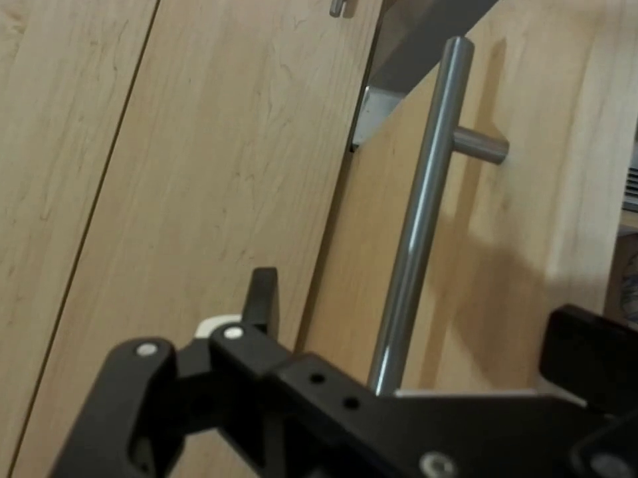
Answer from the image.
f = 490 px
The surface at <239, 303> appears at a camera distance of 50.1 cm.
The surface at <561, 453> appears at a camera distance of 8.1 cm.
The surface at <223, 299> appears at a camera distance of 50.4 cm.
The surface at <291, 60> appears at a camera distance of 53.4 cm.
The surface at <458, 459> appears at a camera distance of 7.0 cm.
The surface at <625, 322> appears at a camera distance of 51.8 cm.
